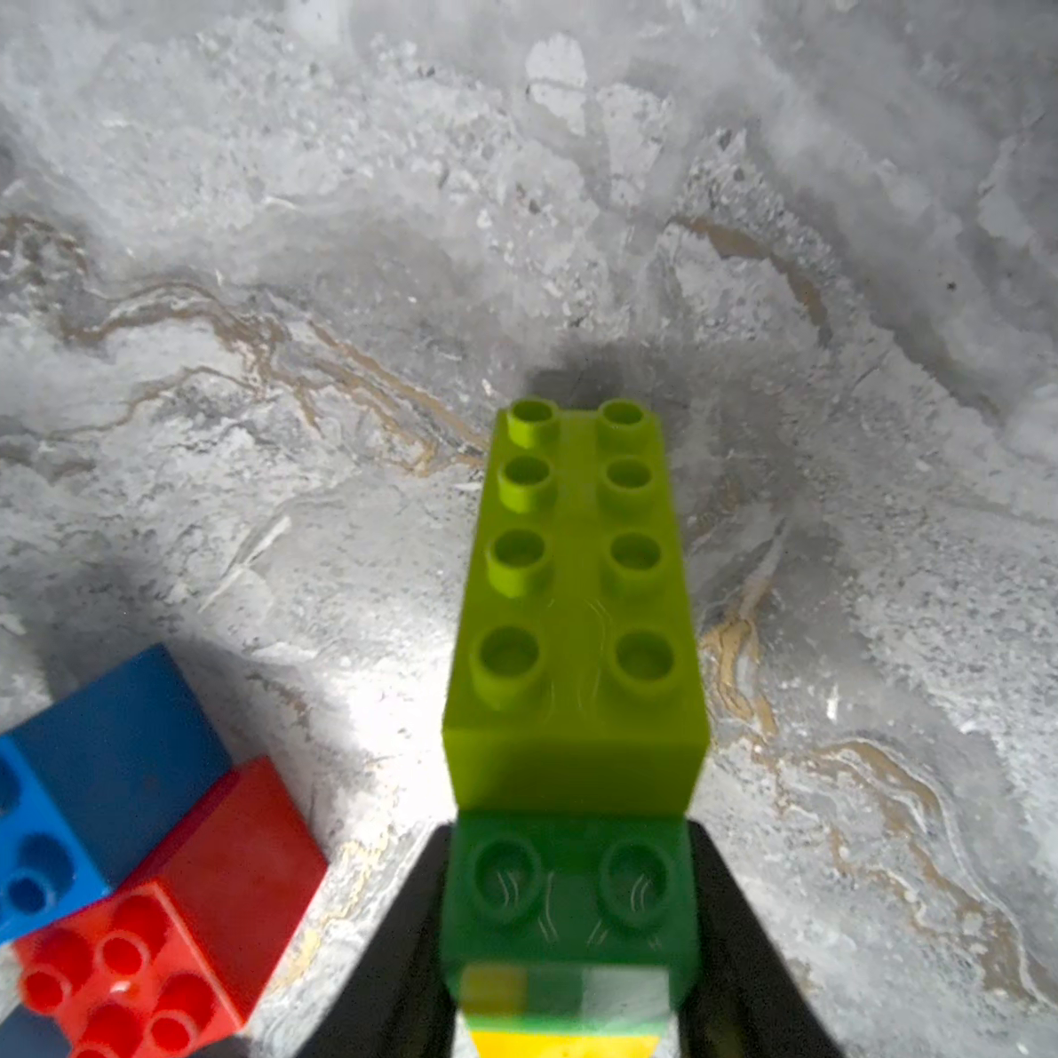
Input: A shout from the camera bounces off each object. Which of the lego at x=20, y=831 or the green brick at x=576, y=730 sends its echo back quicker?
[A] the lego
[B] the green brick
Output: [B] the green brick
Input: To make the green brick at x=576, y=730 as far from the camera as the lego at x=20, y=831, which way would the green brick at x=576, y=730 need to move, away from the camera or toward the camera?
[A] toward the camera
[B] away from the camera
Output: [B] away from the camera
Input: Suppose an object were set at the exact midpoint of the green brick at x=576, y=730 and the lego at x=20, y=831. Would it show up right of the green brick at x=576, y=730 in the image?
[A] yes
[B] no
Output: [B] no
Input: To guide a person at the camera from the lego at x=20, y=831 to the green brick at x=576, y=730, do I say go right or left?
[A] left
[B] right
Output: [B] right
